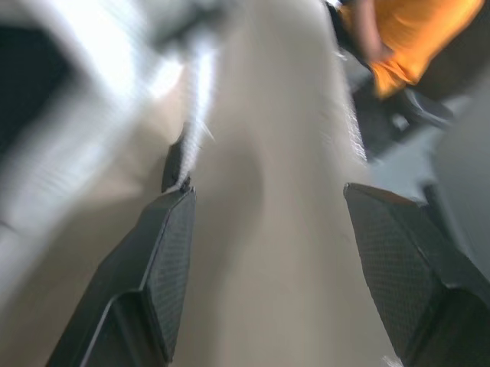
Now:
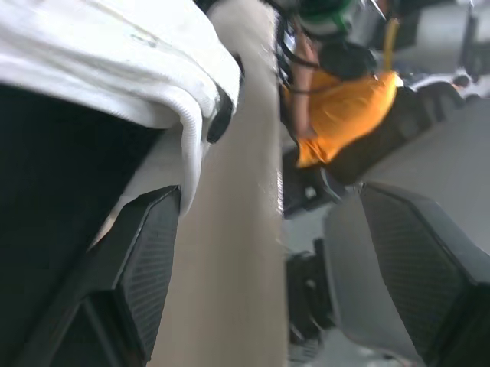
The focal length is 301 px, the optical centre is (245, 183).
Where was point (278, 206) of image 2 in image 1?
[358, 154]
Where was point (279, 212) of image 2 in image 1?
[361, 162]
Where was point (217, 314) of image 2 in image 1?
[301, 325]
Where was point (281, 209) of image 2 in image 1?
[363, 156]
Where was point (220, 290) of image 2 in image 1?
[299, 289]
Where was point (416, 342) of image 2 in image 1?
on the gripper
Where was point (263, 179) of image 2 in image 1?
[330, 126]
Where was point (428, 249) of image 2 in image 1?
on the gripper
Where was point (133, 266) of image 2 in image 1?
on the gripper
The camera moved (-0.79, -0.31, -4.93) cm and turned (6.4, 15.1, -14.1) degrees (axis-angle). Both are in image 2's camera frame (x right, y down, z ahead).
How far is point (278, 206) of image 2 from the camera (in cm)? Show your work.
Match in image 1: (358, 154)
Lens distortion: small
Corrected for the turn = (358, 154) rotated by (-6.4, -15.1, 14.1) degrees = (274, 206)
Shift in x = 274 - 278 = -4 px, too small to triangulate
Estimated depth ≈ 24.8 cm
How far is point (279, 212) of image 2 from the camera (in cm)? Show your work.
Match in image 1: (361, 162)
Lens distortion: small
Corrected for the turn = (361, 162) rotated by (-6.4, -15.1, 14.1) degrees = (275, 214)
Shift in x = 275 - 279 = -4 px, too small to triangulate
Estimated depth ≈ 24.5 cm
